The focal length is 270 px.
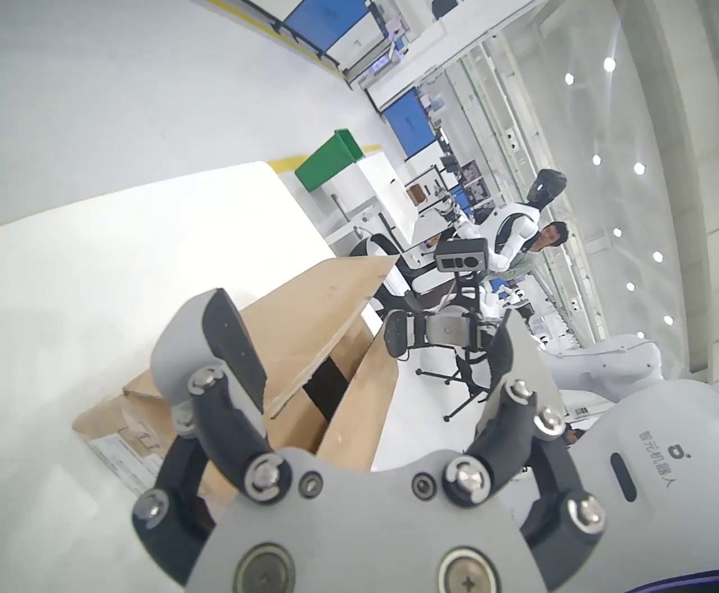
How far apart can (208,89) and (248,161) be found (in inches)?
20.46

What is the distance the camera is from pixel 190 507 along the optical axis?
0.216 feet

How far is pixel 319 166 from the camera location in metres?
2.004

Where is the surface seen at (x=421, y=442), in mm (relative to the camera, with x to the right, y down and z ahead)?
(434, 1172, 2127)

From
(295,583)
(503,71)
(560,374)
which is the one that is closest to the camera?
(295,583)

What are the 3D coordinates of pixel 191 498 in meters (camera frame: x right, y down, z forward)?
(-0.047, 0.055, 0.068)

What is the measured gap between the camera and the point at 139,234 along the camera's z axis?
0.354 meters

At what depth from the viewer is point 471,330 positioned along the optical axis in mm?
324

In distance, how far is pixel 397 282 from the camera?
2.061 m

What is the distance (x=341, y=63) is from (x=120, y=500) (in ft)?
18.894

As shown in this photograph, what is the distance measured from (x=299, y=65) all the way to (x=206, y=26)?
1520 mm

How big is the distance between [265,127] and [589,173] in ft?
19.559

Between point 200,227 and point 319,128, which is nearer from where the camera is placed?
point 200,227

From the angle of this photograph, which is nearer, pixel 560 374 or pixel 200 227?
pixel 200 227

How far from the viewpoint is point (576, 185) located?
16.801 ft

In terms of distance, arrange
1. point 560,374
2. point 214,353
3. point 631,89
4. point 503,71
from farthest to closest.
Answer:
1. point 503,71
2. point 631,89
3. point 560,374
4. point 214,353

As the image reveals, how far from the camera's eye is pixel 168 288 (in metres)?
0.360

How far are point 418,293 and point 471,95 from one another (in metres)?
5.112

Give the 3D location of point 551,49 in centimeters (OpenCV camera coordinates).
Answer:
(320.5, -432.0, 423.6)

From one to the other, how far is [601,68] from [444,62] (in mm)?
2527

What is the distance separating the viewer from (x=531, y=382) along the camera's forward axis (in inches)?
3.34

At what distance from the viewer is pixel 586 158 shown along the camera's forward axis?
4.839 m

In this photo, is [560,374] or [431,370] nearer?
[560,374]
